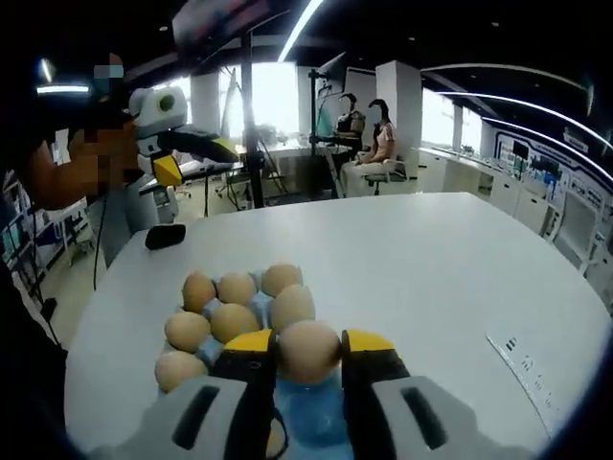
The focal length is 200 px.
### How much extra depth does the table at <431, 259> have over point <292, 362>?
0.19 m.

### In terms of distance to the camera, which is greater: point <199, 213> or point <276, 110>?
Point <276, 110>.

### How far do you reckon point <199, 213> is from the table at <431, 259>?
2.63 m.

